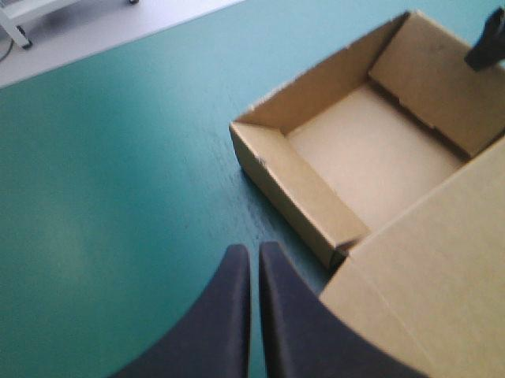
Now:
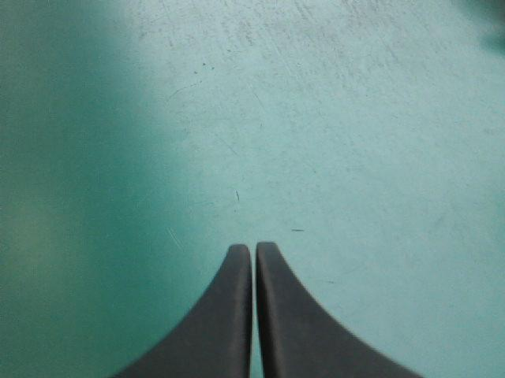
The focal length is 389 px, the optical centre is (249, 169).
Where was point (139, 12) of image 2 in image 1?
[182, 201]
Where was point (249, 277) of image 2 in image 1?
on the gripper
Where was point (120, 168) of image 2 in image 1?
hidden
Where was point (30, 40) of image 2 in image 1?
[103, 242]
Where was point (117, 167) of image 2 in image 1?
hidden
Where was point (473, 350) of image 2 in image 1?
out of view
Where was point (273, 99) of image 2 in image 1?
hidden
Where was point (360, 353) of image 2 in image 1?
on the gripper
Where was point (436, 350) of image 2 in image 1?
out of view
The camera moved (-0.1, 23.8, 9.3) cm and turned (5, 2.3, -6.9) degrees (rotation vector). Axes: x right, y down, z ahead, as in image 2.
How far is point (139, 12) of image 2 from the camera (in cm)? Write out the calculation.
In image 1: (182, 201)
Lens distortion: small
Without the rotation = (182, 201) rotated by (-5, -2.3, 6.9) degrees = (160, 226)
Shift in y = 226 − 12 = 214 px
Pixels from centre = 226 − 169 = 57 px
Depth = (focal length × move down − pixels from centre × move ahead) / shift = (389 × 23.8 − 57 × 9.3) / 214 = (9258.2 − 530.1) / 214 = 8728.1 / 214 = 40.8 cm
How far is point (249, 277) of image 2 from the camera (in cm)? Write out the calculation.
In image 1: it moves with the camera, so can't triangulate
Depth ≈ 9.6 cm
